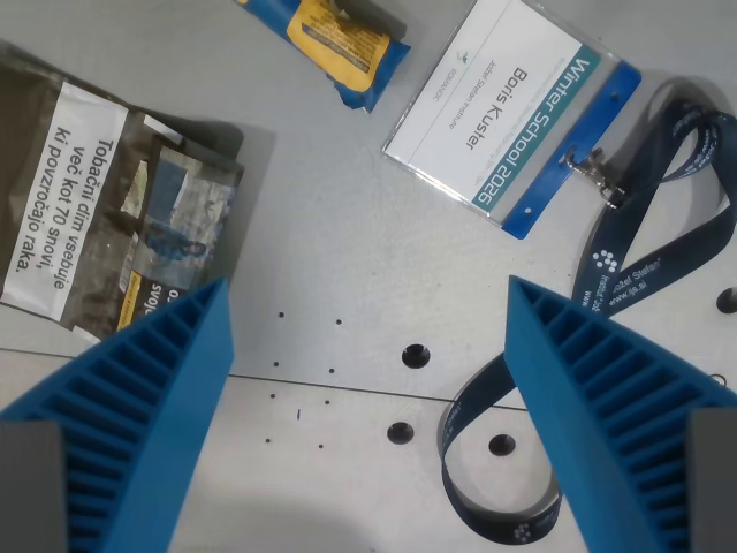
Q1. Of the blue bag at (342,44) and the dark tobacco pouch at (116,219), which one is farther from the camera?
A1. the dark tobacco pouch

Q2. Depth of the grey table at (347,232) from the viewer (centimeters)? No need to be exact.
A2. 41 cm

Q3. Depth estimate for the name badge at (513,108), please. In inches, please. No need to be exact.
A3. 15 in

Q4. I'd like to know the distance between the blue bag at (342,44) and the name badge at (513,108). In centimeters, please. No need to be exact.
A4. 10 cm

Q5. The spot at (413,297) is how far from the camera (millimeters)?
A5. 429 mm

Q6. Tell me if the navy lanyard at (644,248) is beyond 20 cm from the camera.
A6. yes

